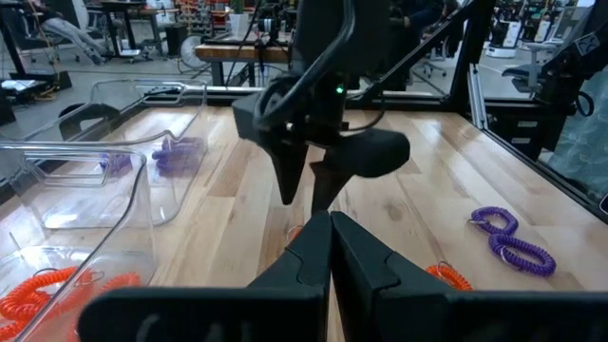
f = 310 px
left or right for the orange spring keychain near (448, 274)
Right.
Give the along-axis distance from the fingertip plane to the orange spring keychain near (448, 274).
13.0 cm.
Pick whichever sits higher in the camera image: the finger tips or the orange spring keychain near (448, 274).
The finger tips.
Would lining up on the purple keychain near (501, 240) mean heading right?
Yes.
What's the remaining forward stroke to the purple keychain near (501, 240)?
18.1 cm.
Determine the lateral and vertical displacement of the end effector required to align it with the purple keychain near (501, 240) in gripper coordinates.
Right: 19.3 cm, down: 11.9 cm.
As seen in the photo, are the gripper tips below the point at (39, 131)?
Yes.
